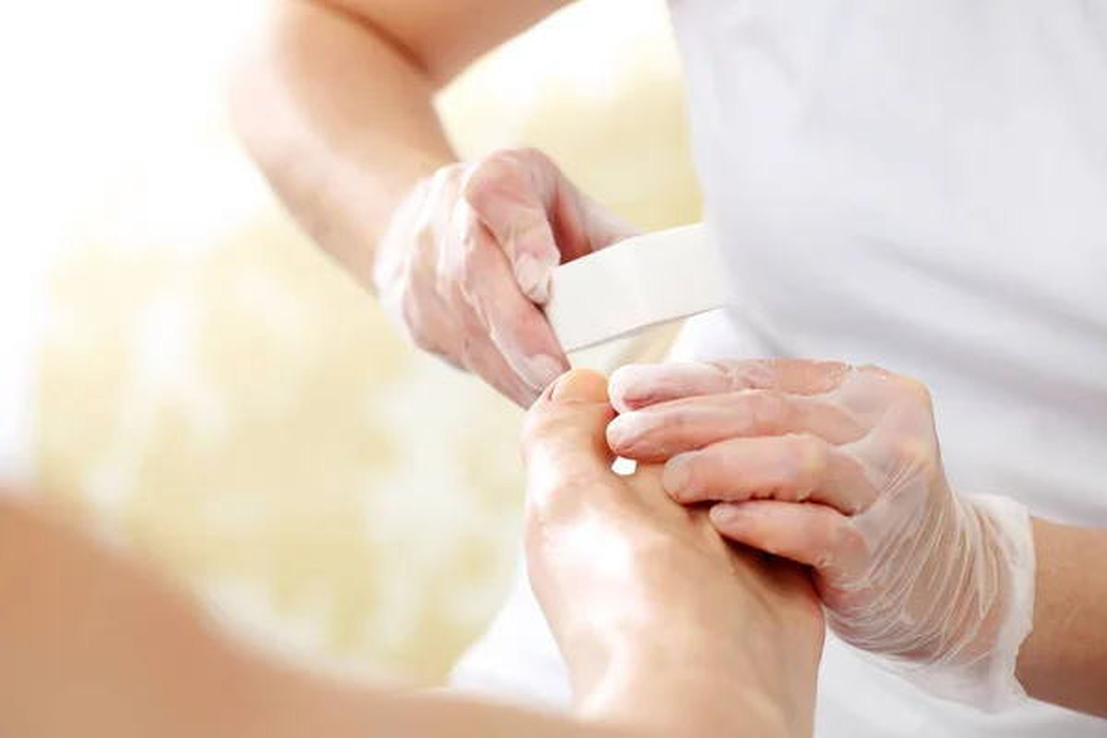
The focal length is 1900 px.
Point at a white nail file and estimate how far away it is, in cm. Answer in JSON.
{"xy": [635, 286], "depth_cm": 65.3}
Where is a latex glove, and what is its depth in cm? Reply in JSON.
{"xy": [847, 508], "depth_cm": 57.7}
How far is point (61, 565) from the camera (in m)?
0.339
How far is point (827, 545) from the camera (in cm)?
56.7
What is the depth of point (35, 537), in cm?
33.8
